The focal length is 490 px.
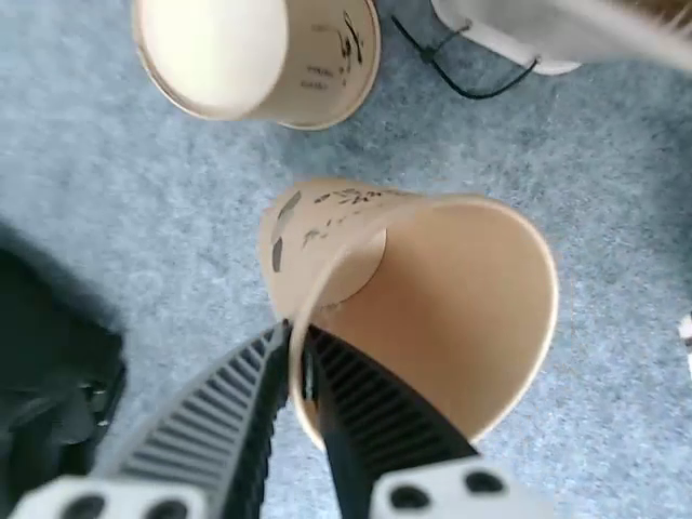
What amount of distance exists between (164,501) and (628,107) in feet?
0.749

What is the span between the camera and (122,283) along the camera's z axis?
0.340m

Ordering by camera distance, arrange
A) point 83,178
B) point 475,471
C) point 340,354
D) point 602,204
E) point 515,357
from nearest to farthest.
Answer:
point 475,471, point 340,354, point 515,357, point 602,204, point 83,178

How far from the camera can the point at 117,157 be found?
30.3 centimetres

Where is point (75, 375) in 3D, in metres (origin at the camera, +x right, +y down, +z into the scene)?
(-0.173, 0.075, 0.316)

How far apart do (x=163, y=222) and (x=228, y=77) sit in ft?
0.524

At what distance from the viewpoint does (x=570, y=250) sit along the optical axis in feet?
0.797

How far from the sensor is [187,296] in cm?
32.5

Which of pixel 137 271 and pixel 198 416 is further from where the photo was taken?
pixel 137 271

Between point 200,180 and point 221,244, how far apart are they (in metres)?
0.041

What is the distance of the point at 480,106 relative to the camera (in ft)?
0.752

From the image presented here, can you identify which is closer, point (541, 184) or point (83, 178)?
point (541, 184)

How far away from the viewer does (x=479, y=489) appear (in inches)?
3.01

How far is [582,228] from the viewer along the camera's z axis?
0.774ft

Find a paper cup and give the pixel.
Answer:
(454, 314)

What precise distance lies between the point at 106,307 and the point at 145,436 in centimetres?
29.5

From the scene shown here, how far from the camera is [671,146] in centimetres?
21.2

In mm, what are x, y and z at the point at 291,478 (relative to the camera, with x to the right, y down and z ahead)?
(-38, 158, 353)

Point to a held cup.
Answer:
[454, 292]
